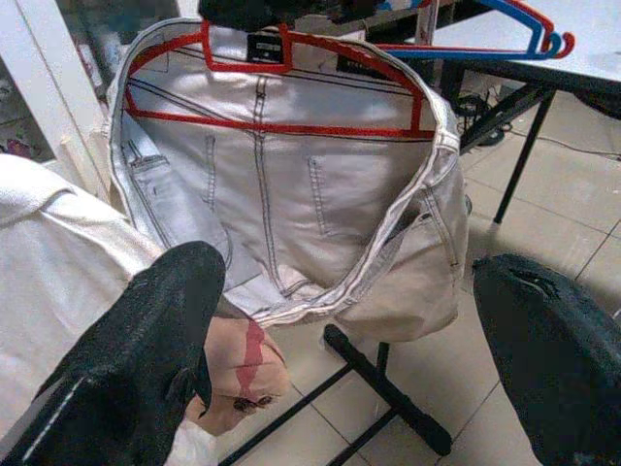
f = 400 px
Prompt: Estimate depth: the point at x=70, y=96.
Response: Around 31.1in.

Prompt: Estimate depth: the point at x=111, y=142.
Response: Around 12.0in.

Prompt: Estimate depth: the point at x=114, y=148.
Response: Around 12.1in.

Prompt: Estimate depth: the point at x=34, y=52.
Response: Around 28.6in.

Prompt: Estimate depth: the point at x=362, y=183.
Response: Around 13.6in.

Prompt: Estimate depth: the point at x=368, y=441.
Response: Around 33.0in.

